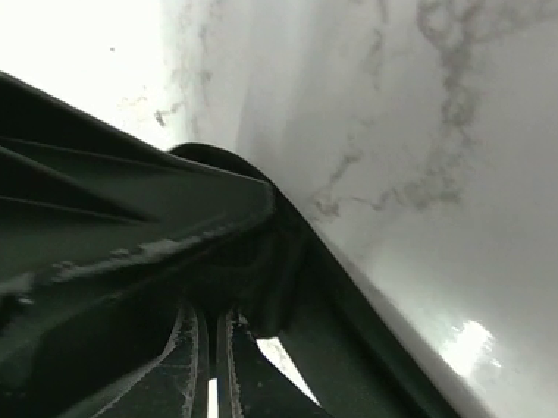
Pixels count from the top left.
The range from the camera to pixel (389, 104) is 120 millimeters.
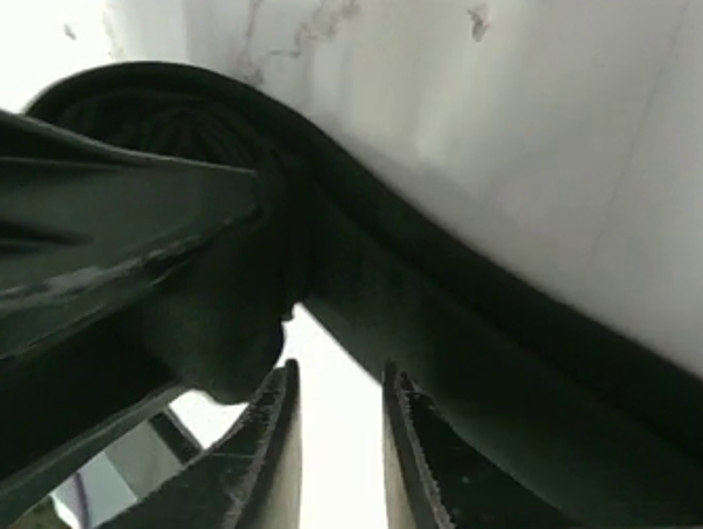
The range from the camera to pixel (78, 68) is 244 millimeters.
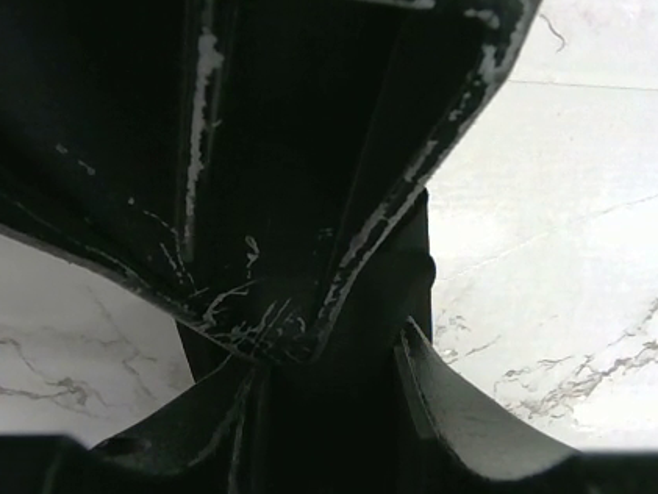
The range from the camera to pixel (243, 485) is 77 millimeters.
